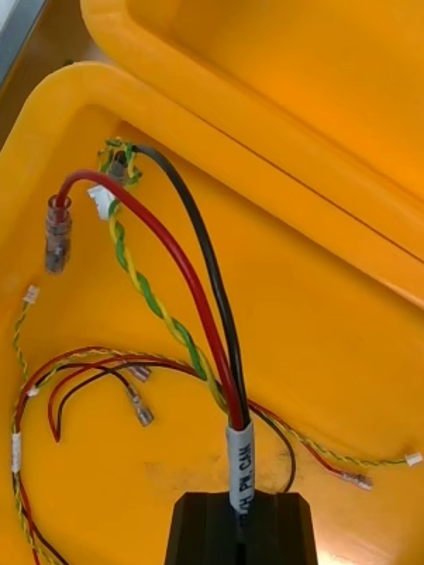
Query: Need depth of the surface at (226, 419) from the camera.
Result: roughly 11.8 inches
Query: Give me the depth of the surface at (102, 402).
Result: roughly 11.9 inches
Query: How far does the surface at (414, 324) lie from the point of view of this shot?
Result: roughly 10.9 inches
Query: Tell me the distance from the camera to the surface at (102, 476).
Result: roughly 12.5 inches
